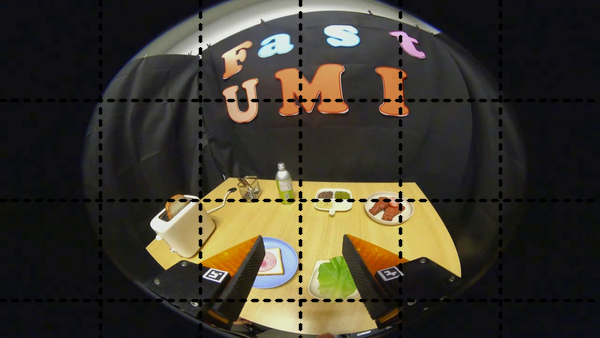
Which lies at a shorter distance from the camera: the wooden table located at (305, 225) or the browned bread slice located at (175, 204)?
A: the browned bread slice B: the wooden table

A

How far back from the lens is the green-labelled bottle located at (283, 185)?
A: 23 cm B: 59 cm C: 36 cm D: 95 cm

B

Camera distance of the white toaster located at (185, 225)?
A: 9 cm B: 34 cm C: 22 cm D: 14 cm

B

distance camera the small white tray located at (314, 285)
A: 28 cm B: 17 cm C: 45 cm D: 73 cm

A

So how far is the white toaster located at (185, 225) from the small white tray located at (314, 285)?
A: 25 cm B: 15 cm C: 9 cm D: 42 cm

D

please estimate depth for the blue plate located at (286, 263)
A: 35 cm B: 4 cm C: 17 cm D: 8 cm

A

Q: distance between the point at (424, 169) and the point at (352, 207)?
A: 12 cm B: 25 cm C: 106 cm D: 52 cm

D

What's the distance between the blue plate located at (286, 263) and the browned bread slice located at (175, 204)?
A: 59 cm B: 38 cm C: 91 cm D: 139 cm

B

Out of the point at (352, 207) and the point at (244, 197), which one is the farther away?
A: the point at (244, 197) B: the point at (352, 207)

A

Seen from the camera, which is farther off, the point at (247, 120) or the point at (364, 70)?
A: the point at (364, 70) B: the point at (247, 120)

B

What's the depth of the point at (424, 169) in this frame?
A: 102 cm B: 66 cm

B

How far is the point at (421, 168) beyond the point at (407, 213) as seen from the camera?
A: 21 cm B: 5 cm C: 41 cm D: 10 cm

A

